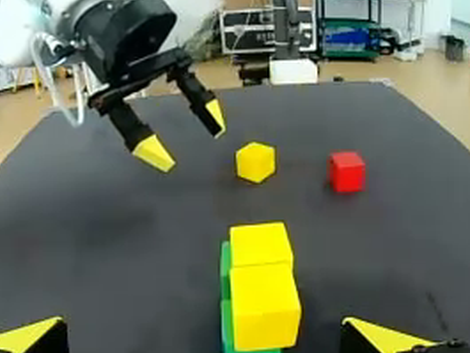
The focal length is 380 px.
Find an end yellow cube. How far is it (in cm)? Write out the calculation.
Location: (254, 242)
Edges: (229, 245), (289, 243)
Span in the image = √((289 - 229)² + (245 - 243)²) = 60 px
True span ≈ 3.1 cm
Distance from the camera = focal length · true span / span in the image = 380 · 3.1 / 60 = 19.6 cm
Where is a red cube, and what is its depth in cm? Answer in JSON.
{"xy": [344, 165], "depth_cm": 36.8}
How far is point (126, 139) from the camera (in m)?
0.351
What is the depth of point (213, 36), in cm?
383.0
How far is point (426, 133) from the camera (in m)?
0.475
